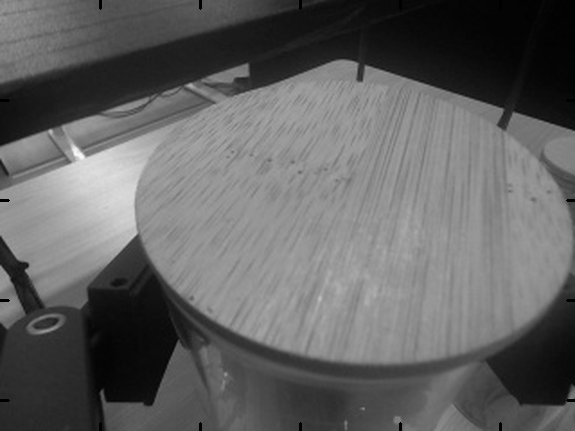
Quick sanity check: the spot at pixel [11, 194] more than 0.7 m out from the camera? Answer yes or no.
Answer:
no
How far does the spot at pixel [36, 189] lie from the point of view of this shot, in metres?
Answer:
I'd estimate 0.433 m.
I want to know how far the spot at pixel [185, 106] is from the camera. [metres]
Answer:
Depth: 2.111 m.
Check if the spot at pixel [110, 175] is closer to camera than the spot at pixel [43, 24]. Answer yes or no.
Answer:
no
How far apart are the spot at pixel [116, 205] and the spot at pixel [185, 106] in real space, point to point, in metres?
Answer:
The distance is about 1.838 m.
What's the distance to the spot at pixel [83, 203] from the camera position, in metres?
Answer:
About 0.410 m from the camera.
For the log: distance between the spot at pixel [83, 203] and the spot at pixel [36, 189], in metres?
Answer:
About 0.071 m, straight-line.
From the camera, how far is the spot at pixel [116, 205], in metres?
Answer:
I'd estimate 0.407 m.
